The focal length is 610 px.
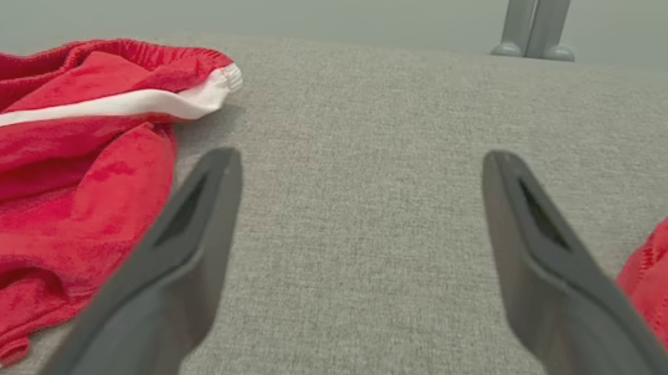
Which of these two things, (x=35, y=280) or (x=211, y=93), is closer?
(x=35, y=280)

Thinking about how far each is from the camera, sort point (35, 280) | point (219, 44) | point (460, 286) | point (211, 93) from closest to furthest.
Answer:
point (35, 280), point (460, 286), point (211, 93), point (219, 44)

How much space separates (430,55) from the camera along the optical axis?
1.400 ft

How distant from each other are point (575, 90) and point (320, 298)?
0.24 metres

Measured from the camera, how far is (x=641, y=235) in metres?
0.27

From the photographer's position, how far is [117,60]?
1.065 feet

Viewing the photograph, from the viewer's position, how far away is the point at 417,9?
2.360 feet

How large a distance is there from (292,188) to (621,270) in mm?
145

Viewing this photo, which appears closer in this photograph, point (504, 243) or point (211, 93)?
point (504, 243)

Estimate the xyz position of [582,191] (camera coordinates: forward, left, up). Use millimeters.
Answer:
(289, -119, -2)

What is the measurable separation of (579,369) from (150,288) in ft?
0.17

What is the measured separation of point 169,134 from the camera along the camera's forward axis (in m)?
0.29

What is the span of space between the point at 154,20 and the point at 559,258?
2.430 feet

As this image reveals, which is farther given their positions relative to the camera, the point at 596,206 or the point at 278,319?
the point at 596,206

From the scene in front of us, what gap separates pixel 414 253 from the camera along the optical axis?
0.835 feet

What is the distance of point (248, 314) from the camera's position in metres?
0.23

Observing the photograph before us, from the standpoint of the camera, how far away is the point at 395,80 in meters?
0.38

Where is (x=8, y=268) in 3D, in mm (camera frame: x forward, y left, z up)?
(216, 114, -28)

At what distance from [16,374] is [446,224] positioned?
0.17 meters

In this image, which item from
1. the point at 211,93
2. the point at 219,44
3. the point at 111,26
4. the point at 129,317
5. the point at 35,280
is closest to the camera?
the point at 129,317

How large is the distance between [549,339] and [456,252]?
0.581 ft

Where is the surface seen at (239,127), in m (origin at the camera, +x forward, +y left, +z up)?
(0.326, 0.051, 0.033)

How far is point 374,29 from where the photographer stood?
0.74 metres
